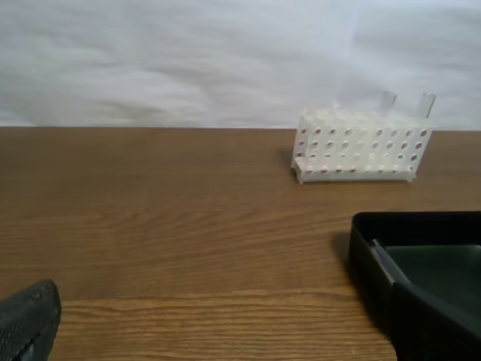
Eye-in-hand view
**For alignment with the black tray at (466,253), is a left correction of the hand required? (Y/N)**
N

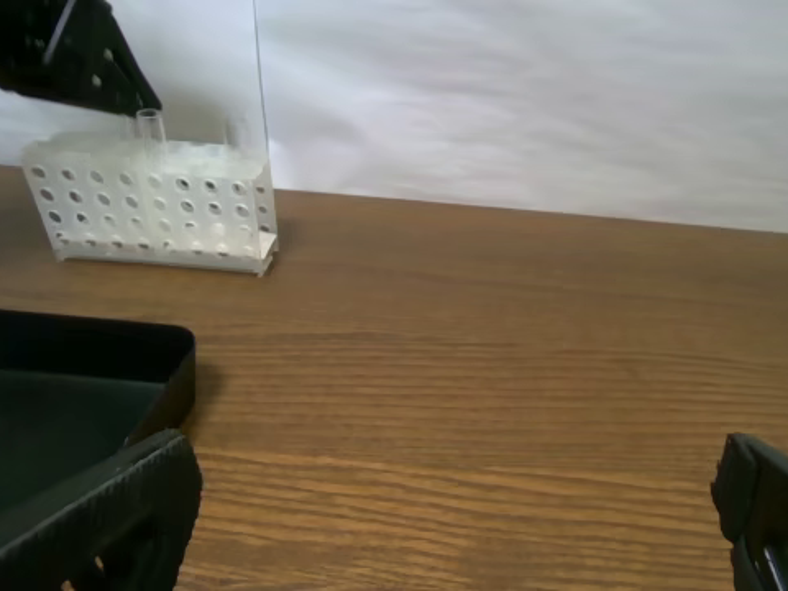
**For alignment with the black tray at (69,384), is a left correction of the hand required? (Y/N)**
Y

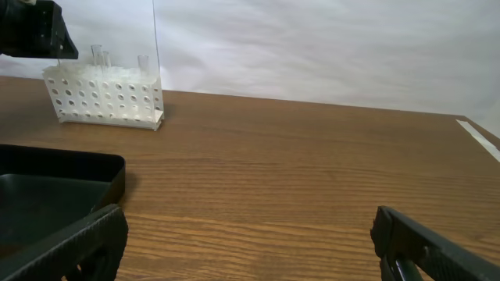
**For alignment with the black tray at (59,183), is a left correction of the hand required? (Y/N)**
Y

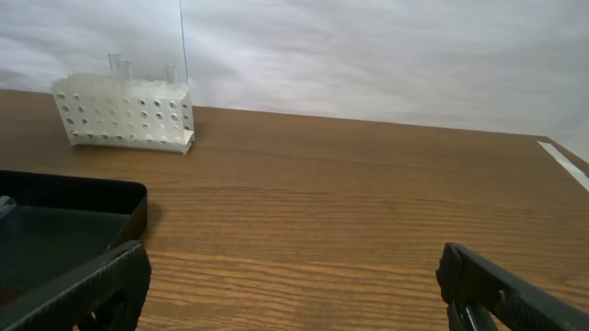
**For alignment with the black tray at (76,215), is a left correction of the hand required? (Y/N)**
Y

